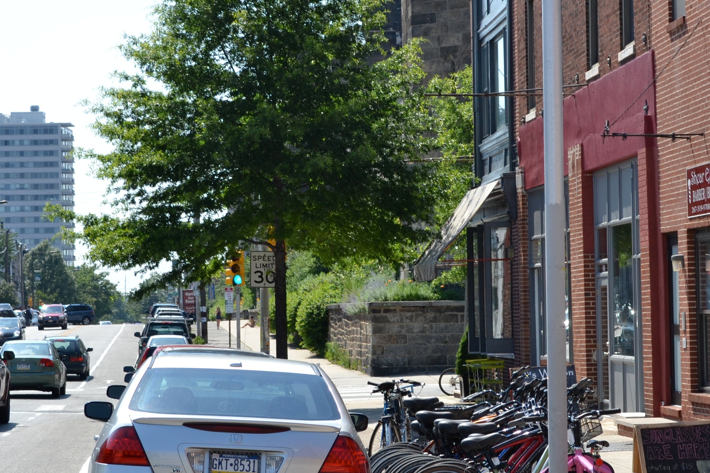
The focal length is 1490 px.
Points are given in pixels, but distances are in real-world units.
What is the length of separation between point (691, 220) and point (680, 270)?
832 mm

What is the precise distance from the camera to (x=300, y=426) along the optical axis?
916 centimetres

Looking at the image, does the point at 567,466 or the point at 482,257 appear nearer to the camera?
the point at 567,466

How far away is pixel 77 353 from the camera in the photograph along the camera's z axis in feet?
154

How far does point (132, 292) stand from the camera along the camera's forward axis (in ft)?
109

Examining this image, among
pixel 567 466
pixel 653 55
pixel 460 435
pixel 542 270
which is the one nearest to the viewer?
pixel 567 466

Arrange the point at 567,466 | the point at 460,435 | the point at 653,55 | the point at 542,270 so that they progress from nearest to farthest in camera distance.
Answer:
the point at 567,466 → the point at 460,435 → the point at 653,55 → the point at 542,270

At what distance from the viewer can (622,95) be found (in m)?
21.1

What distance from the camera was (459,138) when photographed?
43.1 meters

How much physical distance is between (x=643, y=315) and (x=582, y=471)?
37.2 ft

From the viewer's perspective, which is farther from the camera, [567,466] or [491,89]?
[491,89]

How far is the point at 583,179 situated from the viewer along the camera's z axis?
2329cm

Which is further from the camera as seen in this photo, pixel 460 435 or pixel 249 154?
pixel 249 154

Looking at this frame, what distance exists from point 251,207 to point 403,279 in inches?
713

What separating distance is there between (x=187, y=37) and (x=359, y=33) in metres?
3.73

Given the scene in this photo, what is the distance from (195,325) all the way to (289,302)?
18.9 meters

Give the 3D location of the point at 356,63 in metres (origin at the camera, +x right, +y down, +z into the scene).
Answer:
(0.03, -3.67, 31.67)

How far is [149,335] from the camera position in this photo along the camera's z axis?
48.9 meters

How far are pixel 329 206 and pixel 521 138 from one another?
5617 mm

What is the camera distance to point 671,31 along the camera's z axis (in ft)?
62.9

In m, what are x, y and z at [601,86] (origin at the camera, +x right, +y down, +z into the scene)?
(3.66, -2.24, 22.03)

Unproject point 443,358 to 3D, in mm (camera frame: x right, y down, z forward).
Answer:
(2345, 3212, 39275)

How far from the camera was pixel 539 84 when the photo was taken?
25827mm
